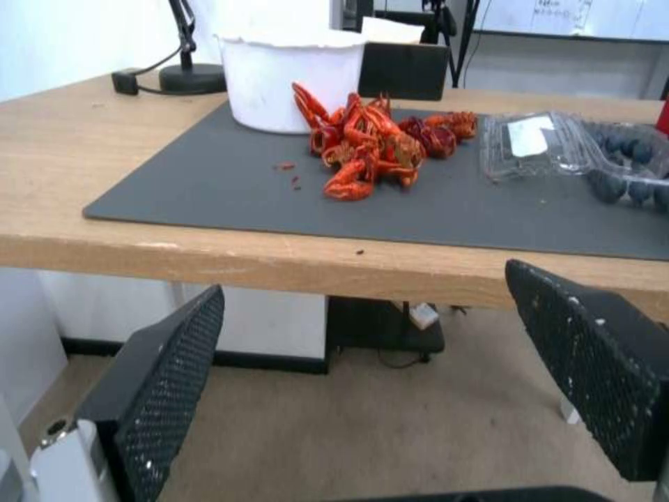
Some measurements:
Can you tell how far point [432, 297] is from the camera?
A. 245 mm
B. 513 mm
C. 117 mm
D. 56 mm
A.
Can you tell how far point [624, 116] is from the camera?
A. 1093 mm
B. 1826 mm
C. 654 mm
C.
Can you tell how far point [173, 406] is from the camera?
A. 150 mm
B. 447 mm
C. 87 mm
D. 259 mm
C.
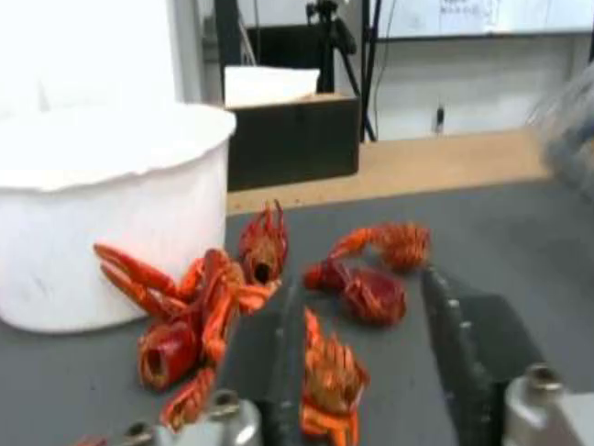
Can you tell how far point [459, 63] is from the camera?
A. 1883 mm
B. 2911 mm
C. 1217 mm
B.
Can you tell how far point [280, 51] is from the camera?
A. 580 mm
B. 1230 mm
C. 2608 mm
C.
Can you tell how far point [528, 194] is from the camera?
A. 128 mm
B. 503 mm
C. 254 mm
B.
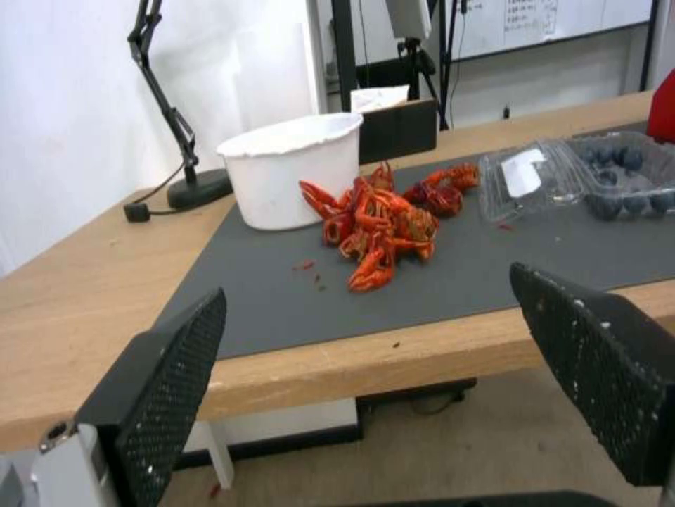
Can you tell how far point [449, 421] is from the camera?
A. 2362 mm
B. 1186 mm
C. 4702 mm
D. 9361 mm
B.
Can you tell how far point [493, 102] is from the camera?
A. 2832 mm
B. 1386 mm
A.
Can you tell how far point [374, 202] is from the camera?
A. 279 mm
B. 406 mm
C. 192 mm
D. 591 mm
B.
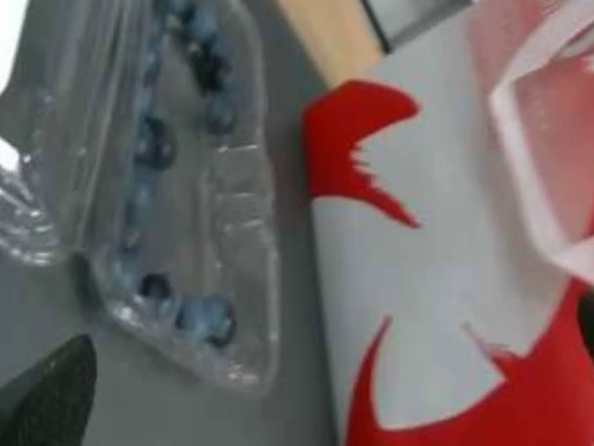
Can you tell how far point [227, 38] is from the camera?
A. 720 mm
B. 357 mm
B.
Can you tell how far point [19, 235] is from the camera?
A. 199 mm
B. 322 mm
A.
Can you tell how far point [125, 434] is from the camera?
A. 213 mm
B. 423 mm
A.
